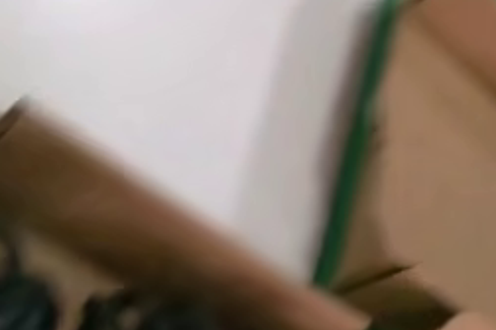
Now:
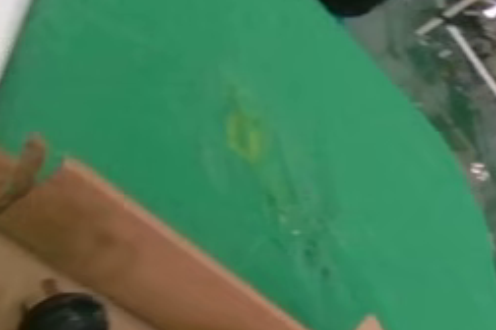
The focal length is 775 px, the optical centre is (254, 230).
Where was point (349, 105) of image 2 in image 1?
out of view
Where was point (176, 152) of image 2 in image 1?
out of view
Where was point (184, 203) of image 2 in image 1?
out of view
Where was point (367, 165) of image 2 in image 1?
out of view
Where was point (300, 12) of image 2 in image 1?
out of view
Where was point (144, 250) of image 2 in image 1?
out of view
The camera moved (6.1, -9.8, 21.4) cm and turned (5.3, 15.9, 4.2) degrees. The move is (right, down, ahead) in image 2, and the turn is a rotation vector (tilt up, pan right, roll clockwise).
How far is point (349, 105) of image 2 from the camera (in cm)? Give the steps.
Match in image 1: out of view, so can't triangulate
Depth ≈ 74.2 cm
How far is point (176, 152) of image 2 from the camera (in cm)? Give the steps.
Match in image 1: out of view, so can't triangulate
Depth ≈ 47.9 cm
